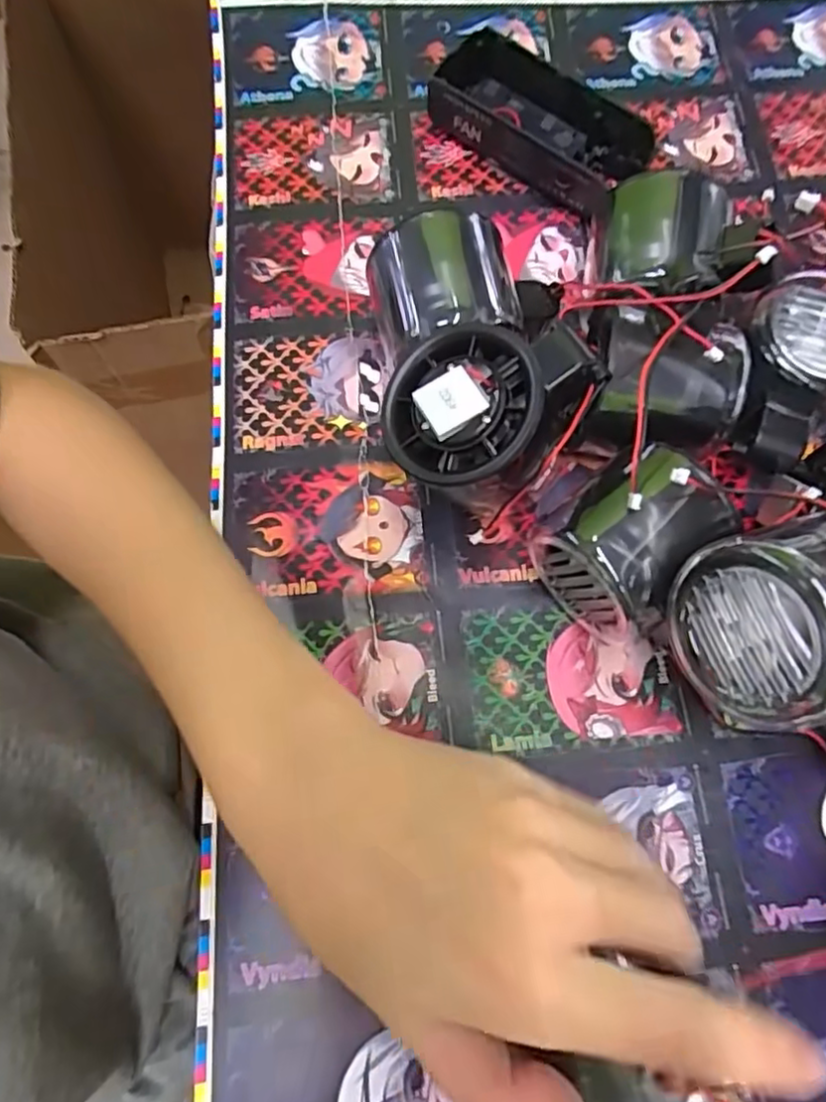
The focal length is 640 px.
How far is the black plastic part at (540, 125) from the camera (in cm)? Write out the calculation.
Endpoints: (441, 62), (632, 177)
Real size ~ 10.8 cm
Size in the image = sqrt((632 - 441)**2 + (177 - 62)**2) = 223 px
Depth = focal length * real size / size in the image = 640 * 10.8 / 223 = 31.0 cm
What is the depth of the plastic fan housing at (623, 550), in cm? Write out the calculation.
Endpoints: (708, 473), (567, 616)
Real size ~ 7.4 cm
Size in the image = sqrt((708 - 567)**2 + (616 - 473)**2) = 201 px
Depth = focal length * real size / size in the image = 640 * 7.4 / 201 = 23.6 cm
